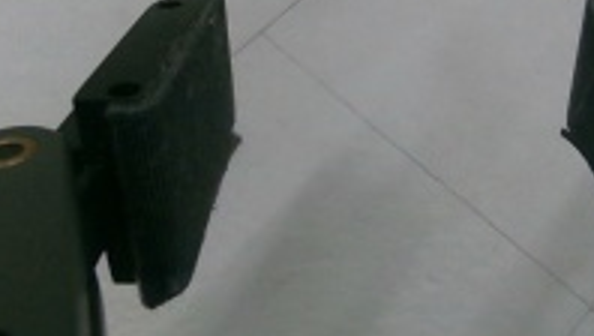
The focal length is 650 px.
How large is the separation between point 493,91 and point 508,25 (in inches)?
0.73

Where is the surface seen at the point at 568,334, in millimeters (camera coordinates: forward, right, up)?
(121, 51, -31)

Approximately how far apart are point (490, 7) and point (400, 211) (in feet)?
0.184

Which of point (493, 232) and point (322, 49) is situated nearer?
point (493, 232)

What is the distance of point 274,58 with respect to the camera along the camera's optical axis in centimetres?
15.1

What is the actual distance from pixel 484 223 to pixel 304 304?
0.128ft

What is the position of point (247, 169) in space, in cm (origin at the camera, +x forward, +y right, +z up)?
(14.1, -1.0, 0.0)

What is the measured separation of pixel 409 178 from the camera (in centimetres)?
13.6

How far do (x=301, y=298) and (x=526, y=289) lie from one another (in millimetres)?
43

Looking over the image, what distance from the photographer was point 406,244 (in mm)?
131

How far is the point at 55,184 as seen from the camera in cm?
7.4

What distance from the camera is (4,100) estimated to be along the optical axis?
15.4cm

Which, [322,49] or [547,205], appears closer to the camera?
[547,205]

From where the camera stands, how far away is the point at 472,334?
0.123 metres

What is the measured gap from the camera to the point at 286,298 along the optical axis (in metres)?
0.130

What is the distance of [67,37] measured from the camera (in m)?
0.160

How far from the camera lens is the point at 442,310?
0.411 ft

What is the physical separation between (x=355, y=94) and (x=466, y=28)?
0.032 m

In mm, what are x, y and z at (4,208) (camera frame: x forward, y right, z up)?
(71, -30, -4)
